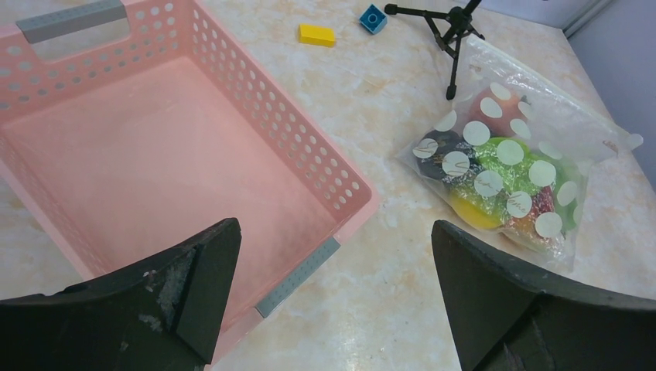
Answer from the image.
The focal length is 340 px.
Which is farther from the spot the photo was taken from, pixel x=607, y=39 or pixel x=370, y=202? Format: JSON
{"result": "pixel x=607, y=39"}
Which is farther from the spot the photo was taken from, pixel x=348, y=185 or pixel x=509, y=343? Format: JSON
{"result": "pixel x=348, y=185"}
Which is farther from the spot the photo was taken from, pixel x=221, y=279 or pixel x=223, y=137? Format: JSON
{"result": "pixel x=223, y=137"}
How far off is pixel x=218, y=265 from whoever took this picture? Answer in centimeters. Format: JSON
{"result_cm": 12.4}
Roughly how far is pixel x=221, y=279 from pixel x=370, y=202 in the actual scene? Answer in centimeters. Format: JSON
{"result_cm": 18.2}
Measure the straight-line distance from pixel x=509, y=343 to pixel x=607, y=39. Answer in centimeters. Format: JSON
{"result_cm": 93.4}
